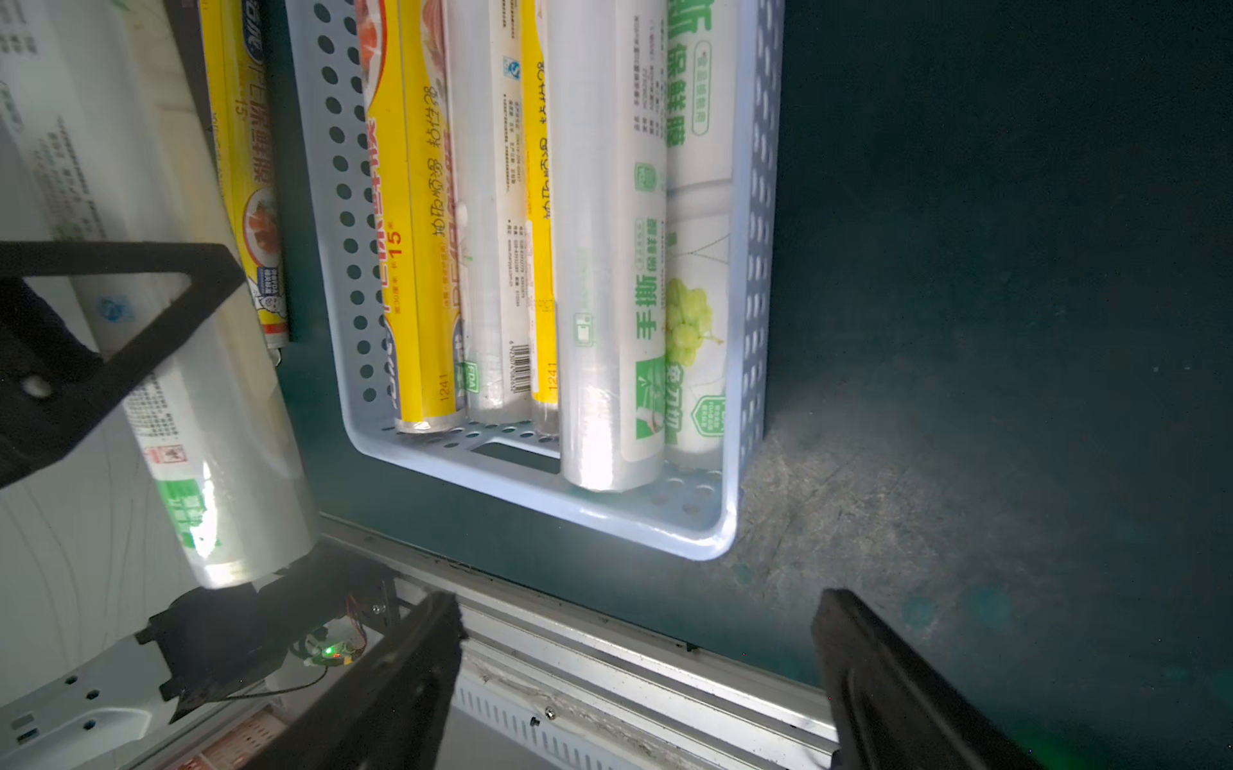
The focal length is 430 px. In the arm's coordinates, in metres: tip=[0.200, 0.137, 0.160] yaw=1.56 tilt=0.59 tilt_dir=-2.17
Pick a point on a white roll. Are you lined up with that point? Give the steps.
White roll: pixel (605, 59)
Where the gripper would land: (733, 504)
Gap right in the picture ≈ -0.049 m
Gap up in the picture ≈ 0.144 m
Picture right, in the arm's axes = (cos(yaw), sin(yaw)) = (cos(1.56), sin(1.56)) = (0.011, 1.000)
Picture up, in the arm's axes = (-sin(yaw), cos(yaw)) = (-1.000, 0.011)
Move = gap right × picture right + gap up × picture up = -0.049 × (0.011, 1.000) + 0.144 × (-1.000, 0.011) = (-0.145, -0.047) m
Goal = tip + move = (0.200, 0.137) + (-0.145, -0.047) = (0.055, 0.090) m
Distance to move = √((-0.145)² + (-0.047)²) = 0.152 m
Lined up (within 0.02 m)? 0.152 ≥ 0.02, so no
